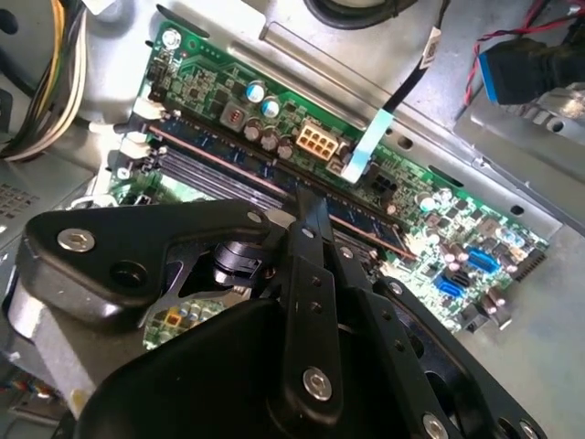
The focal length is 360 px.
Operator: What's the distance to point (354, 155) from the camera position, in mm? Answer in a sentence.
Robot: Point (354, 155) appears at a camera distance of 168 mm.
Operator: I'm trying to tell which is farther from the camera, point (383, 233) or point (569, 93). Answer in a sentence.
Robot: When point (383, 233) and point (569, 93) are compared by camera distance, the farther is point (383, 233).
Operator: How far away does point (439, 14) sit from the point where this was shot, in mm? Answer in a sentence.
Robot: The distance from the camera to point (439, 14) is 168 mm.
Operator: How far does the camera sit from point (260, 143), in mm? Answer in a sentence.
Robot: The depth at point (260, 143) is 174 mm.
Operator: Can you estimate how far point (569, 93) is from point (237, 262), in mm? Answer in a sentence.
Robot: From point (237, 262) to point (569, 93) it is 122 mm.
